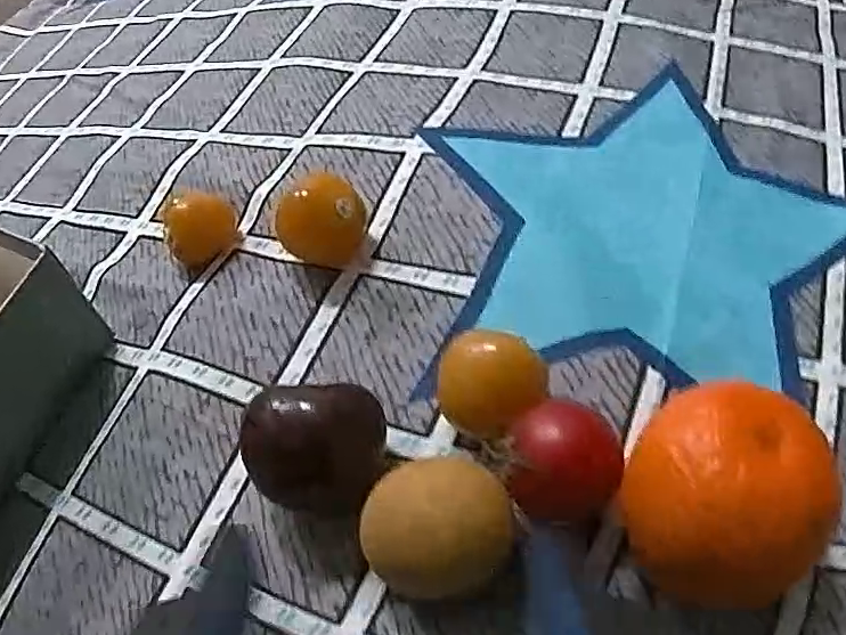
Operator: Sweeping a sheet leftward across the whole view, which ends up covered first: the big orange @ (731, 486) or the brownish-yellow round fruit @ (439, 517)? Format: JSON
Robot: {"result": "the big orange"}
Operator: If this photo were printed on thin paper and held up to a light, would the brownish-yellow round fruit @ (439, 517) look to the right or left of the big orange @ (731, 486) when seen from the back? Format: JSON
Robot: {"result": "right"}
